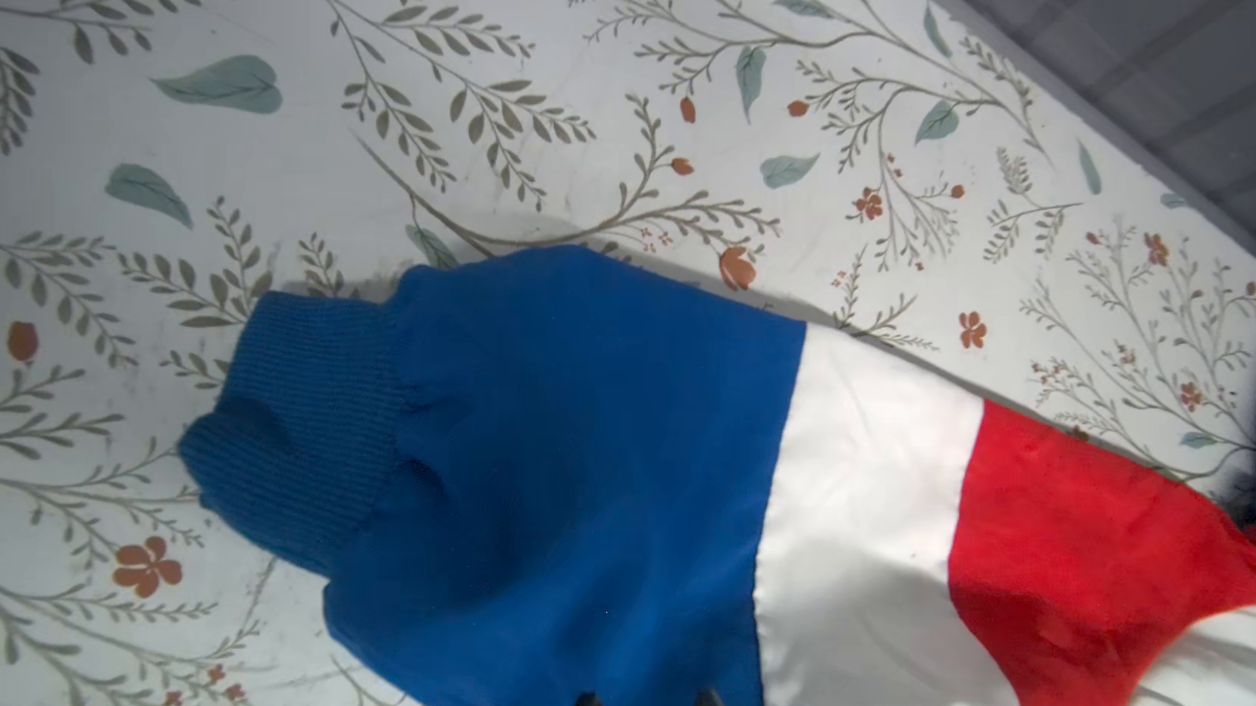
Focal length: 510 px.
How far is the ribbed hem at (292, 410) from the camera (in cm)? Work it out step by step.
Actual span ≈ 4.9 cm
Opposite edges: (228, 374), (395, 467)
Span in the image = √((395 − 228)² + (467 − 374)²) = 191 px
Distance from the camera = focal length × actual span / span in the image = 510 × 4.9 / 191 = 13.1 cm
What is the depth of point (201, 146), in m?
0.152
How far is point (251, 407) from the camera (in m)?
0.133
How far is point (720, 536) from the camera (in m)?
0.173
